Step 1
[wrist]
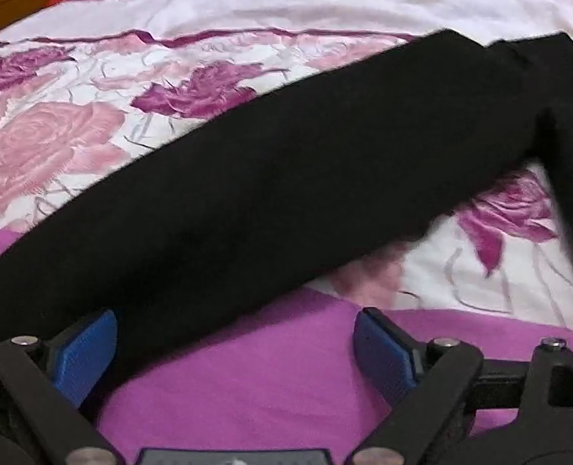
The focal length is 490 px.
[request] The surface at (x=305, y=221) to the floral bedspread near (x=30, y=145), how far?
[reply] ~17.9 cm
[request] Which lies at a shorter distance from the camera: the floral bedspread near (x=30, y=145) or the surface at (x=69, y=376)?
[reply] The surface at (x=69, y=376)
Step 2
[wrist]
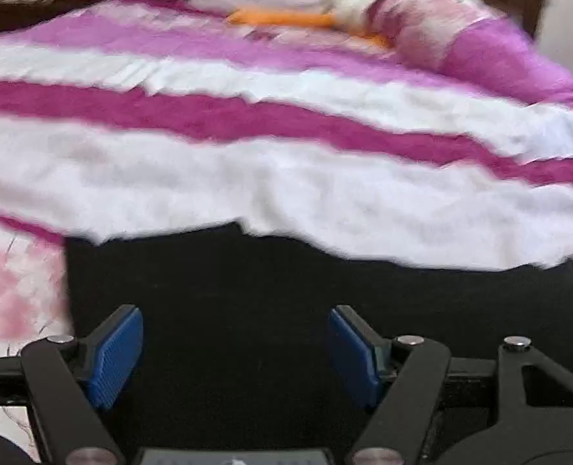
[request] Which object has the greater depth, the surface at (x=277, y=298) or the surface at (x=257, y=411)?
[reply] The surface at (x=277, y=298)
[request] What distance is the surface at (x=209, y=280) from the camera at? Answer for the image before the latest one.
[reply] ~16.1 cm
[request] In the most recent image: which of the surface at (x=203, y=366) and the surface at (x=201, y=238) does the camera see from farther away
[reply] The surface at (x=201, y=238)
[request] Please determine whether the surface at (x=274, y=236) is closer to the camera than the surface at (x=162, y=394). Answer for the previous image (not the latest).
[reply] No
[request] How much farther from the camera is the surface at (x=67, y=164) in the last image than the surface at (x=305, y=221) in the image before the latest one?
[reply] 15.9 cm
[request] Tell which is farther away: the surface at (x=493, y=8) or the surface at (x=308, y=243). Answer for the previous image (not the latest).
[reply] The surface at (x=493, y=8)
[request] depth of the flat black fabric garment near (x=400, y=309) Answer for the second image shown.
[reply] ~25.8 cm
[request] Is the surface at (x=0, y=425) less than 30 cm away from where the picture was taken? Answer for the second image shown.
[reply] Yes
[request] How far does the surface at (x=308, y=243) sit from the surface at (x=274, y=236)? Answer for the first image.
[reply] ~1.2 cm
